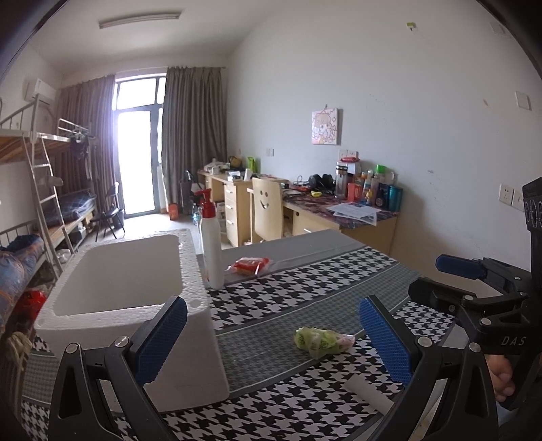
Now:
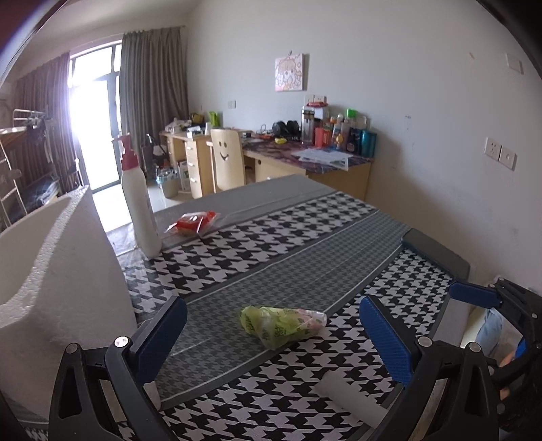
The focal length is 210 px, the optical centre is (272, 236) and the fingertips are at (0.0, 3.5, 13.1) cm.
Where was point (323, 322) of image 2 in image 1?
[352, 341]
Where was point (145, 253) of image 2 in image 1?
[212, 286]
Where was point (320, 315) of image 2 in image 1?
[350, 336]
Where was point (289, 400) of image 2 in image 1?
[326, 392]
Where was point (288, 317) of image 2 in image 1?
[329, 335]
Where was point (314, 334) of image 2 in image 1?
[345, 350]
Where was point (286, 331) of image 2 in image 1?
[328, 344]
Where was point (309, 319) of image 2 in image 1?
[343, 337]
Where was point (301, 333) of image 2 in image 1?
[336, 348]
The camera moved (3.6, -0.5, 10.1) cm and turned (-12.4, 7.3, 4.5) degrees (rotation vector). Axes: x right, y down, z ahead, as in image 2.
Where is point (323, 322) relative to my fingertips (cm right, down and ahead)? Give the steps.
Same point in image 1: (352, 341)
Lens distortion: too large to triangulate
Depth ≈ 19.0 cm
Right of the camera ≈ 5.0 cm
Down from the camera ≈ 8.4 cm
From the fingertips = (right, down, depth) - fingertips = (5.0, 8.4, 19.0) - (0.0, 3.5, 13.1) = (5.0, 4.9, 5.9) cm
Between the fingers? no
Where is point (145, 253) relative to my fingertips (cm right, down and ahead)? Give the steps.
Same point in image 1: (212, 286)
Lens distortion: too large to triangulate
Depth ≈ 28.8 cm
Right of the camera ≈ -20.2 cm
Down from the camera ≈ 2.7 cm
From the fingertips = (right, down, depth) - fingertips = (-20.2, 2.7, 28.8) - (0.0, 3.5, 13.1) = (-20.2, -0.8, 15.7) cm
Between the fingers? no
